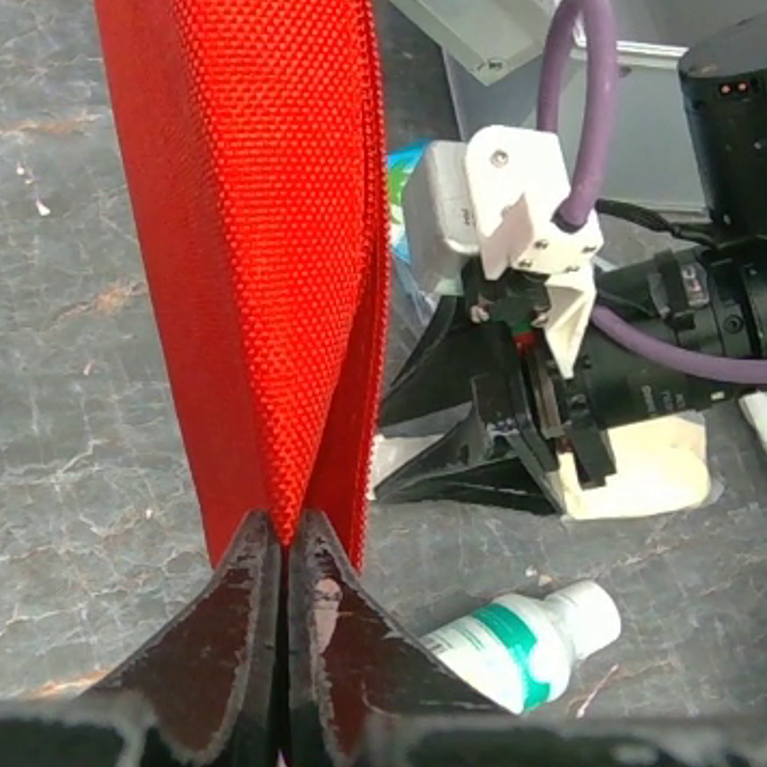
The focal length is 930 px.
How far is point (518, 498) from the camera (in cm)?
38.2
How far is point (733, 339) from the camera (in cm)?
30.6
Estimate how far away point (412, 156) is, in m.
0.48
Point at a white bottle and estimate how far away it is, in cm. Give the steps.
Position in the image: (516, 649)
Edge pixels: (504, 595), (554, 696)
Apparent span = √((554 − 504)² + (696 − 595)²) = 113 px
True span ≈ 4.3 cm
Depth = focal length × true span ÷ apparent span = 930 × 4.3 ÷ 113 = 35.4 cm
